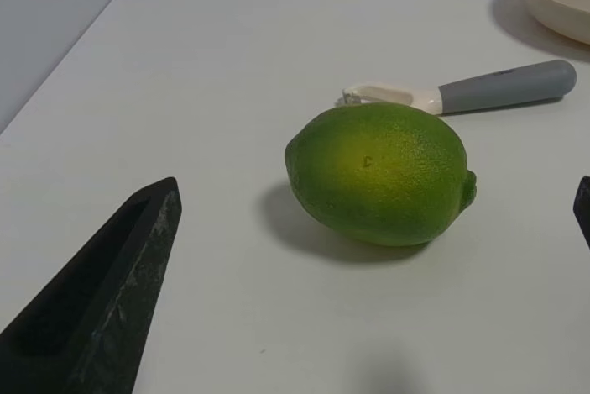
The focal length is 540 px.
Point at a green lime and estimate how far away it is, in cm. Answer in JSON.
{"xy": [376, 157], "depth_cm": 21.7}
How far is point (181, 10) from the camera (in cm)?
53.8
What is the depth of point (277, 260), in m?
0.26
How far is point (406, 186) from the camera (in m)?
0.22
